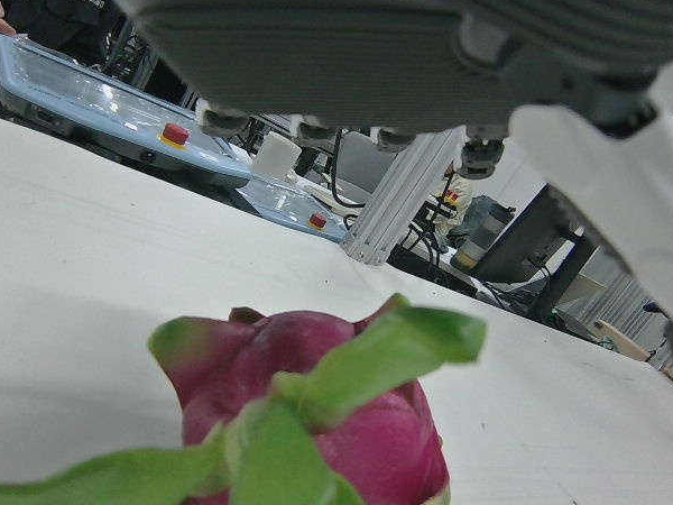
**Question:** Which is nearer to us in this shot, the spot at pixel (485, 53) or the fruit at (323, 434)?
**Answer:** the spot at pixel (485, 53)

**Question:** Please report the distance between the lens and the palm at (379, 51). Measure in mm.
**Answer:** 82 millimetres from the camera.

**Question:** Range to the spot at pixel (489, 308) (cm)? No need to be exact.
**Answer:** 92 centimetres from the camera.

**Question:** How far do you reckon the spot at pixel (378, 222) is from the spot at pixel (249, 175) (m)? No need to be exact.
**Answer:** 0.19 metres

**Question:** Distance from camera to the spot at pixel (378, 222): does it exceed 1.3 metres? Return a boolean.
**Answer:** False

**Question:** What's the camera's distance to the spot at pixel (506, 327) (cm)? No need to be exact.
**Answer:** About 86 centimetres from the camera.

